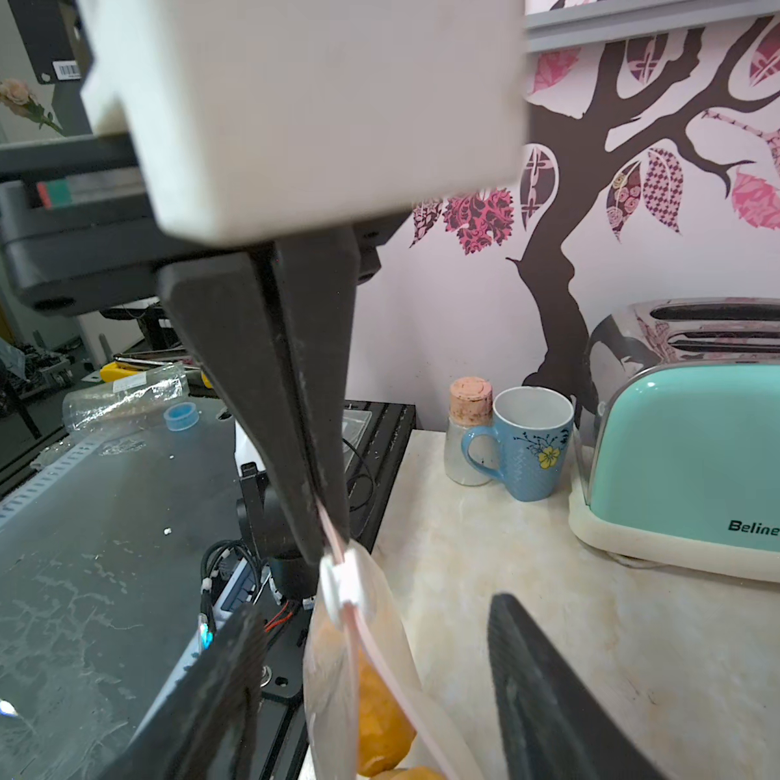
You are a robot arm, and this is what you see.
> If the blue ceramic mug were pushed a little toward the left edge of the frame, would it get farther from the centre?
No
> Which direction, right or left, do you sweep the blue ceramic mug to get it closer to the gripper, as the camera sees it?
Left
